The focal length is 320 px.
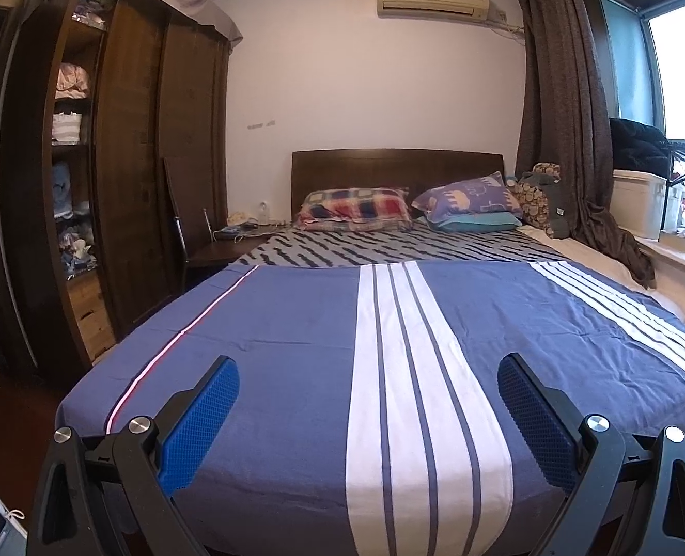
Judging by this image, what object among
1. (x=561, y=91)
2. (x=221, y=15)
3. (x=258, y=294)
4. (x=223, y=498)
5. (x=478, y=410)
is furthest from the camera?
(x=221, y=15)

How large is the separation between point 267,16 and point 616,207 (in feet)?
8.764

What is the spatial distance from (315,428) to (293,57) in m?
2.363

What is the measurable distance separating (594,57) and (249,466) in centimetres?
203.8

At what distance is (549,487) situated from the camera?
270 millimetres

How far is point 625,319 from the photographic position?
0.574m

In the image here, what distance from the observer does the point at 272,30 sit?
1.826m

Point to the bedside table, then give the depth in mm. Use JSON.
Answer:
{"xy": [241, 233], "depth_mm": 1981}

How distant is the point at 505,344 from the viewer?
1.819 feet

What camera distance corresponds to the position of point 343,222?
5.809 feet

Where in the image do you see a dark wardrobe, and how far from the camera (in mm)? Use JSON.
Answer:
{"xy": [127, 168], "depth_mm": 1247}

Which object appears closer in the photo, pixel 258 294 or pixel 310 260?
pixel 258 294

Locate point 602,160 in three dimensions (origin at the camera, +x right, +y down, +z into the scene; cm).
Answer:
(130.5, -59.3, 113.1)

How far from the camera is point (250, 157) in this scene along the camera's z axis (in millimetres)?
2167

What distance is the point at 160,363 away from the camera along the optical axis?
1.735 ft

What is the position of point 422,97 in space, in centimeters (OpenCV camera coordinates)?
(52.9, -124.5, 189.7)

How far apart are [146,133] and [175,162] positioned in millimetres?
286

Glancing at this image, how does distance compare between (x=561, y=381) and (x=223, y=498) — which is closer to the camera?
(x=223, y=498)

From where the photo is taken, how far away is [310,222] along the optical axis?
1.792m
